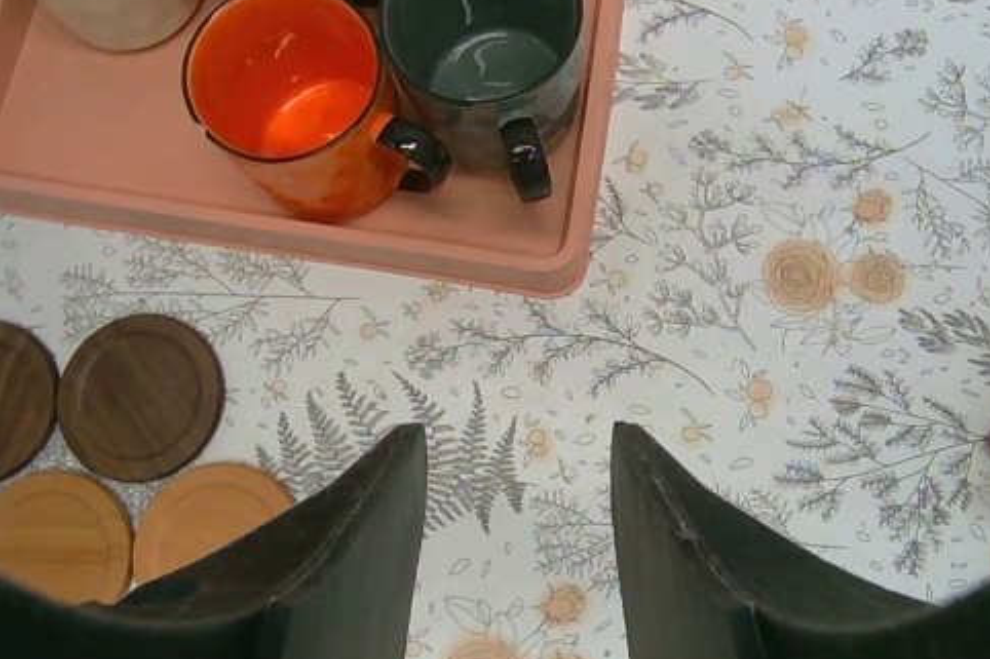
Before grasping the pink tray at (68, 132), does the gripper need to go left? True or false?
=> True
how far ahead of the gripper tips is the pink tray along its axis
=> I'd say 291mm.
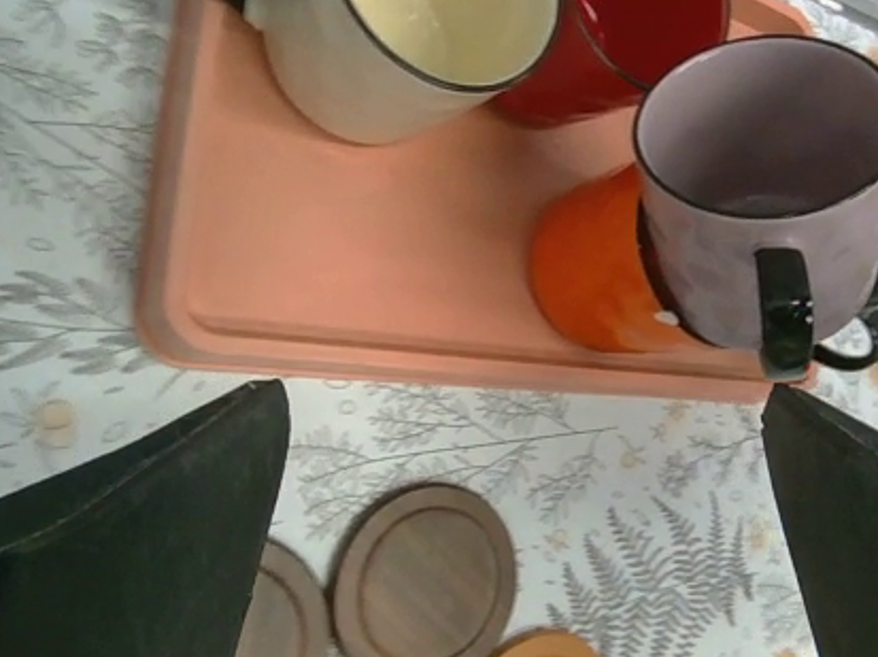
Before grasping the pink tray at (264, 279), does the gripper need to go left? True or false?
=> True
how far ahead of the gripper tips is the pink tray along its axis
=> I'd say 133mm.
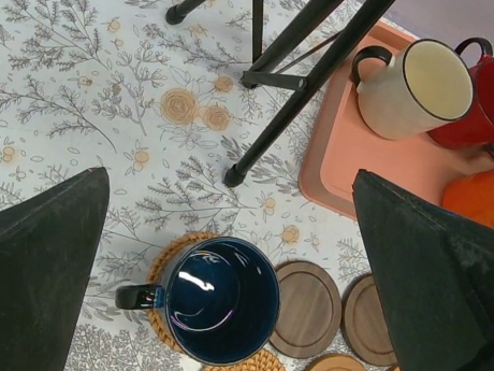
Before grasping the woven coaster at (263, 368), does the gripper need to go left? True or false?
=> False
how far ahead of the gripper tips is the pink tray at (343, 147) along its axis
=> I'd say 201mm.
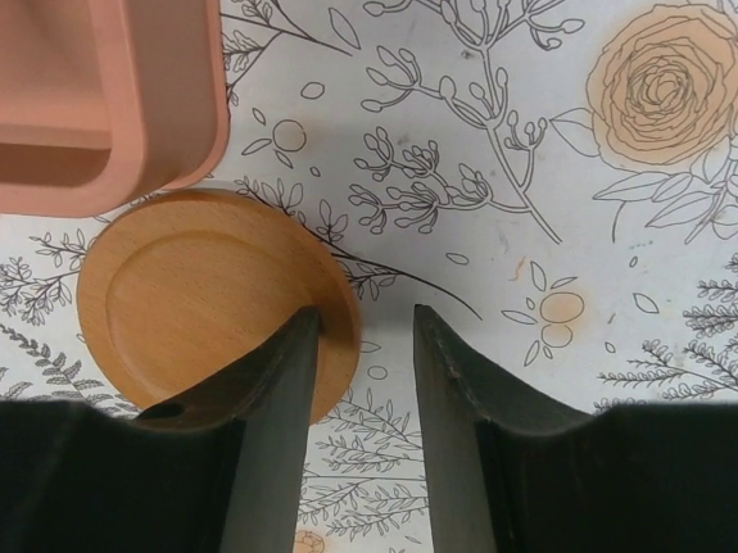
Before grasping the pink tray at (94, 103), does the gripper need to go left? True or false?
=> True
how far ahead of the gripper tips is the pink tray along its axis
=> I'd say 23mm.
